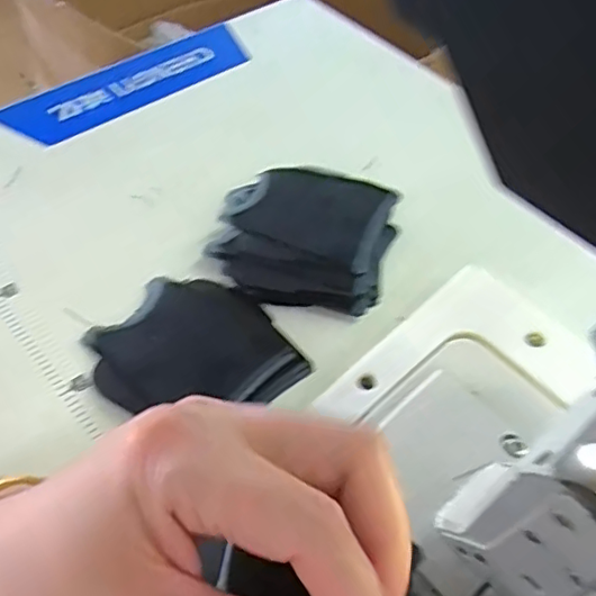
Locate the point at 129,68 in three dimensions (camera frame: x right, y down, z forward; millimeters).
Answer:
(-169, -232, 631)

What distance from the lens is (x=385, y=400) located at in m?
0.404

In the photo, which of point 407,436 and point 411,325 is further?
point 411,325

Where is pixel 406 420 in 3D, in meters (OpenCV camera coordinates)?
(0.067, 0.075, 0.387)

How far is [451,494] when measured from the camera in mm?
360

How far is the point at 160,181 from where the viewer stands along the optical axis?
54.2 cm

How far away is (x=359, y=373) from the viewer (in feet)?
1.366

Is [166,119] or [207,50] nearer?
[166,119]

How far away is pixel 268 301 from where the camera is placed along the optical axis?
0.458 meters

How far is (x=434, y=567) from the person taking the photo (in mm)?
342

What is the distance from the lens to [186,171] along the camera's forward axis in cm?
55.4

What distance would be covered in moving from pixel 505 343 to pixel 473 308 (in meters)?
0.032

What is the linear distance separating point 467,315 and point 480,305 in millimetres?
13

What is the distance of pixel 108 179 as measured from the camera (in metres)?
0.533

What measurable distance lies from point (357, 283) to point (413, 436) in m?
0.117

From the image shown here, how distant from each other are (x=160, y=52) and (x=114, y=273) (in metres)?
0.275

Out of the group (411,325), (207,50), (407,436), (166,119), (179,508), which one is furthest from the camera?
(207,50)

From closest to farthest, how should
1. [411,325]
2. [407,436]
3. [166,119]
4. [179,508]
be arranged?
1. [179,508]
2. [407,436]
3. [411,325]
4. [166,119]

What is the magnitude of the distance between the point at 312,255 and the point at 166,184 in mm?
167

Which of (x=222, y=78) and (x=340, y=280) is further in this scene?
(x=222, y=78)

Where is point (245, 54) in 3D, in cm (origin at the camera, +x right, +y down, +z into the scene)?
(-5.6, -25.9, 66.8)

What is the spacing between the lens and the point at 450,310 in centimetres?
43.6

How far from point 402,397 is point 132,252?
9.71 inches
